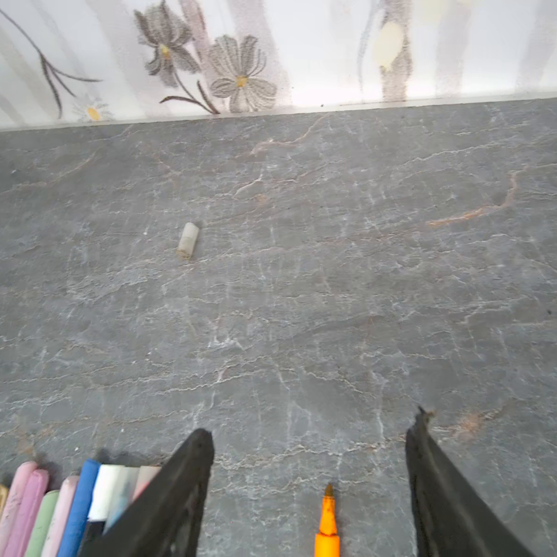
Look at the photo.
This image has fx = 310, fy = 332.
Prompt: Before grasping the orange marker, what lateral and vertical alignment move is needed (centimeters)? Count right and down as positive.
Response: 1.5, 13.8

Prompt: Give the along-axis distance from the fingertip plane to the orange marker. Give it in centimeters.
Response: 4.2

